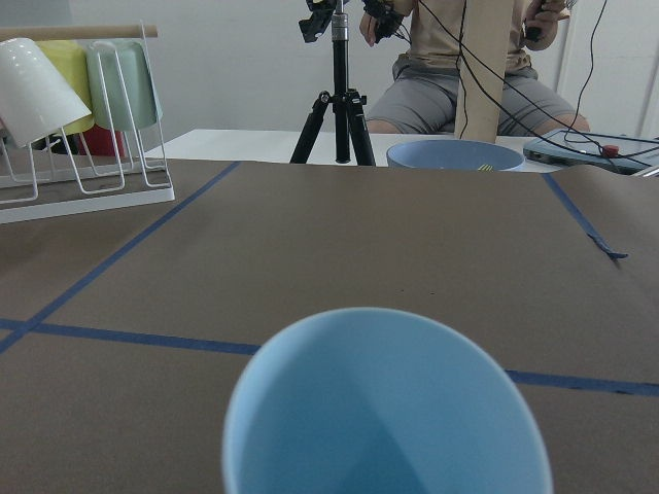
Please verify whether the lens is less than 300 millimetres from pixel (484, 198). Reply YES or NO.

NO

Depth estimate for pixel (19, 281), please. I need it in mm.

365 millimetres

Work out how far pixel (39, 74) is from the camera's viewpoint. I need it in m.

0.437 metres

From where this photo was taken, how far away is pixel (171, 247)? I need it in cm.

41.5 centimetres

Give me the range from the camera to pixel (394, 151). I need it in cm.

73.3 centimetres

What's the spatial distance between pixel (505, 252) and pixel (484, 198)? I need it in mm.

133 millimetres

